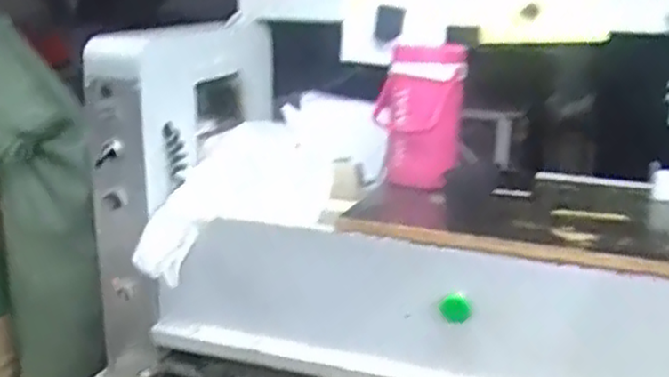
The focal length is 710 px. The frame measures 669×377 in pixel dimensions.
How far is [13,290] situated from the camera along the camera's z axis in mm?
1648

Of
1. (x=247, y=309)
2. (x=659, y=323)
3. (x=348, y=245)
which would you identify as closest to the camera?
(x=659, y=323)

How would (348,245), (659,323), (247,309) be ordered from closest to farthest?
(659,323)
(348,245)
(247,309)

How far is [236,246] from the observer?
3.404 ft

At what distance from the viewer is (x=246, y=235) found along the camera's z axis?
40.23 inches

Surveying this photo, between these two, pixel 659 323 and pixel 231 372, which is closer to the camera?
pixel 659 323

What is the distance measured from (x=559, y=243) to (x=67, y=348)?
1.272 metres

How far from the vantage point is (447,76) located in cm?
108.7

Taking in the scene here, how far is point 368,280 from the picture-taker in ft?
3.311

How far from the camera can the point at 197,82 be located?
3.675 ft

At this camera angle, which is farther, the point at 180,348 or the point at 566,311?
the point at 180,348

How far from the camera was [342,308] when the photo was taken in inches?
41.16

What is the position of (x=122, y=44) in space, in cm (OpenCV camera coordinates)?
(-30.3, -20.7, 101.4)

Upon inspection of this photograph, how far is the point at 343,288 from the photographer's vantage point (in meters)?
1.029

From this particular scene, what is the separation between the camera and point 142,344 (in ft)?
3.969

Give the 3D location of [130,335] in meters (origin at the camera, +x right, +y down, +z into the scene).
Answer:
(-0.349, 0.252, 1.213)

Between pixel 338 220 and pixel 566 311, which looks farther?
pixel 338 220

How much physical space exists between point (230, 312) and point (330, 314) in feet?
0.542

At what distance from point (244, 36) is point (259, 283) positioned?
1.337ft

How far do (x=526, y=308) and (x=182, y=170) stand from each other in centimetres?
56.1

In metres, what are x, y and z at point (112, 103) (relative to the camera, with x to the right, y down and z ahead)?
(-0.335, -0.128, 1.070)

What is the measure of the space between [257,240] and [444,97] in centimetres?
36.3

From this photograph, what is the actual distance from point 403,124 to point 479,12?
246 millimetres
